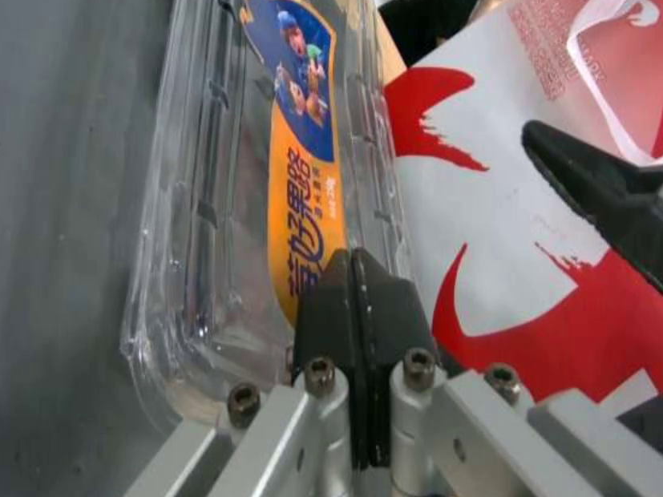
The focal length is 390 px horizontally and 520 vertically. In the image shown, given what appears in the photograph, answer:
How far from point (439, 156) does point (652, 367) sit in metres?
0.177

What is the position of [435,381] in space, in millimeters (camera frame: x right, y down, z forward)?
(25, 24, 95)

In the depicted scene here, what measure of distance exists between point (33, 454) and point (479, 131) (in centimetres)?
31.5

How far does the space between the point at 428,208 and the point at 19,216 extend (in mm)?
288

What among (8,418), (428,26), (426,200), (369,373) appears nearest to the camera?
(8,418)

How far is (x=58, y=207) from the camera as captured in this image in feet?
0.314

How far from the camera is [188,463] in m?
0.077

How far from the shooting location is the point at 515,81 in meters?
0.308

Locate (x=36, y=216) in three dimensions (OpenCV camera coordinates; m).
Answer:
(-0.071, -0.006, 0.091)

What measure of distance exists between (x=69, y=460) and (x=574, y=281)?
0.901ft

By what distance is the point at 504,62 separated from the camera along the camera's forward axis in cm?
31.9

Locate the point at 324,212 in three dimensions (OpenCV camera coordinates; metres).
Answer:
(-0.003, -0.011, 0.165)

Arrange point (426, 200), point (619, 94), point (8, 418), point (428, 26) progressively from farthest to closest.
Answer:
point (428, 26) > point (426, 200) > point (619, 94) > point (8, 418)

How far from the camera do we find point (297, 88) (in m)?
0.177

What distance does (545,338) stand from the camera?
0.849 ft

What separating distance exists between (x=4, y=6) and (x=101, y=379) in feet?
0.257

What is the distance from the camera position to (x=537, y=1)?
0.319 metres

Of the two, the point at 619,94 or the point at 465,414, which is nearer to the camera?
the point at 465,414

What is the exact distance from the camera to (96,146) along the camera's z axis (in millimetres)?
111

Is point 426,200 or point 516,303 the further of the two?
point 426,200

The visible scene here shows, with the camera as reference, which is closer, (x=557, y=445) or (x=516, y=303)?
(x=557, y=445)

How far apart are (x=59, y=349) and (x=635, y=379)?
28.0 cm

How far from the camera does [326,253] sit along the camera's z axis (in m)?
0.158
